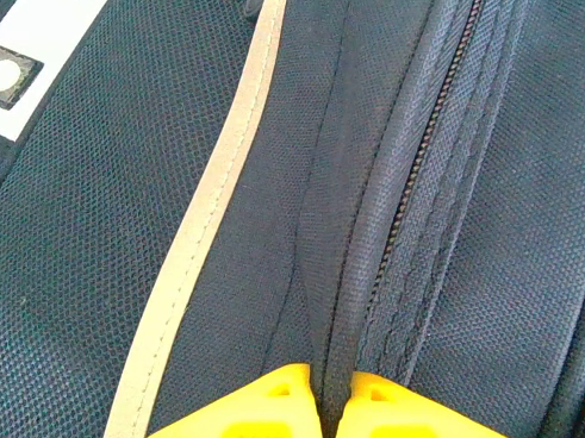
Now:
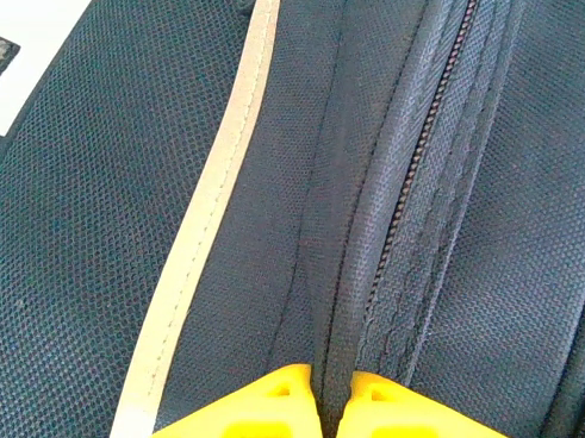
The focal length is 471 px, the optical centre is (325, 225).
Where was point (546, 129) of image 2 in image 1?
moved
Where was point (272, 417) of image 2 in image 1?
on the gripper
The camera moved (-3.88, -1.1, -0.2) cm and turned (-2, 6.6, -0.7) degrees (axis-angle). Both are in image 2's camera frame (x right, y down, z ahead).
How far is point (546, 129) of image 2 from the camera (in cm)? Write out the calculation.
Same point in image 1: it moved, so can't triangulate
Depth ~ 9.9 cm
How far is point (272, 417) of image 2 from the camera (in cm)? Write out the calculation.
Same point in image 1: it moves with the camera, so can't triangulate
Depth ~ 7.1 cm
